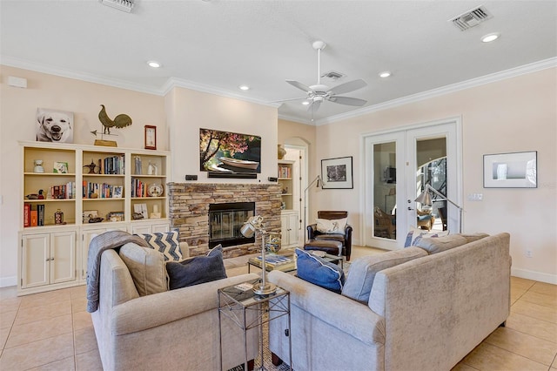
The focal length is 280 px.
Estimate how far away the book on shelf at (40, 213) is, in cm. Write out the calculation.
Edges: (40, 204), (40, 225)
Real span ≈ 28.6 cm
Span in pixels = 225 - 204 = 21 px
Distance from the camera = focal length × real span / span in pixels = 280 × 28.6 / 21 = 381.3 cm
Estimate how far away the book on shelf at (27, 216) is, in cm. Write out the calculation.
Edges: (27, 203), (26, 227)
Real span ≈ 30.8 cm
Span in pixels = √((27 - 26)² + (227 - 203)²) = 24 px
Distance from the camera = focal length × real span / span in pixels = 280 × 30.8 / 24 = 359.3 cm
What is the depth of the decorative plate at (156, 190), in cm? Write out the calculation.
Edges: (147, 190), (164, 190)
Real span ≈ 28.4 cm
Span in pixels = 164 - 147 = 17 px
Distance from the camera = focal length × real span / span in pixels = 280 × 28.4 / 17 = 467.8 cm
